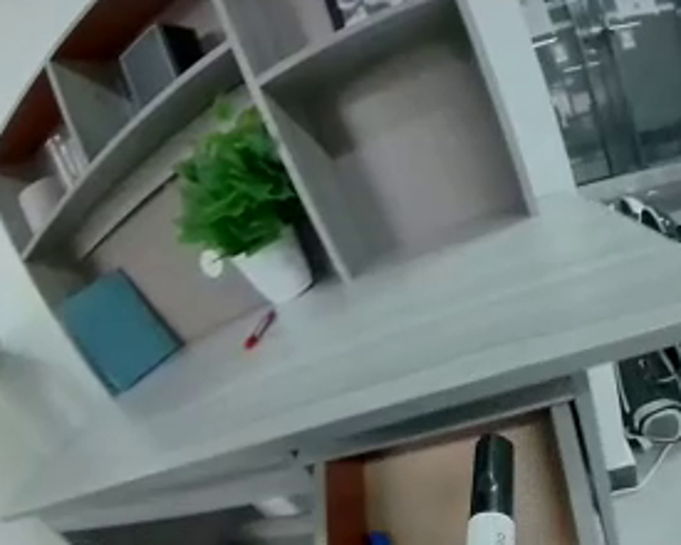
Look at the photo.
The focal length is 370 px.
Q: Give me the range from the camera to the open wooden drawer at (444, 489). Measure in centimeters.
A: About 24.6 centimeters from the camera.
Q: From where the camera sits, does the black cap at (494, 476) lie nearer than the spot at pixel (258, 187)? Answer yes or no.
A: yes
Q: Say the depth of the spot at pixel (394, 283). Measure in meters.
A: 0.386 meters from the camera.
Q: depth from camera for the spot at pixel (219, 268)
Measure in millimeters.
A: It's about 753 millimeters away.
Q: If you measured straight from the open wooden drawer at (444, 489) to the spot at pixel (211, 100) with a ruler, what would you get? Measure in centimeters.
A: The distance is about 62.4 centimeters.
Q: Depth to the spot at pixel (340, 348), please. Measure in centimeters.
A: Somewhere near 28.1 centimeters.
